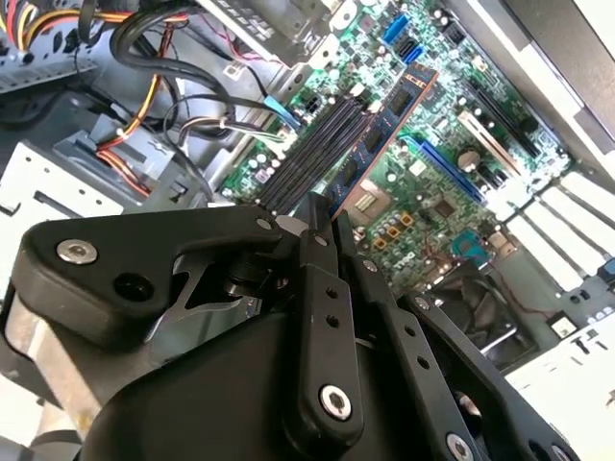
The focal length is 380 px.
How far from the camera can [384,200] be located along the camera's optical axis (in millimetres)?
376

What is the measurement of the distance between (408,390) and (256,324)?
0.033m

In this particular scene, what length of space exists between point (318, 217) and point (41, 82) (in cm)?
23.1

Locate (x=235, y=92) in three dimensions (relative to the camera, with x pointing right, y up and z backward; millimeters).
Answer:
(-63, 123, -341)

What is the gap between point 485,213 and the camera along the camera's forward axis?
0.388 metres

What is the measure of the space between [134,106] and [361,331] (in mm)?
317

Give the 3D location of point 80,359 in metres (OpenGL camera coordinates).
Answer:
(-0.037, -0.021, -0.062)

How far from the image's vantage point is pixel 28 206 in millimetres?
220

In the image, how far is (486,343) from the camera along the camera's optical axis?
0.289m

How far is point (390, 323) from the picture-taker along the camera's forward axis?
91 mm

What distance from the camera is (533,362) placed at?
10.81 inches

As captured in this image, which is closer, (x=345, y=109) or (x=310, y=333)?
(x=310, y=333)

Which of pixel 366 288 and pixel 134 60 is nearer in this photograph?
pixel 366 288

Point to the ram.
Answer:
(381, 129)

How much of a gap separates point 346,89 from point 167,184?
175 mm

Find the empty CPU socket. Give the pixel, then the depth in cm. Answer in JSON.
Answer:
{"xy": [362, 201], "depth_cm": 37.8}

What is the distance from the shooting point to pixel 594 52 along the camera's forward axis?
0.170 m

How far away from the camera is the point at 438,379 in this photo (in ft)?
0.259
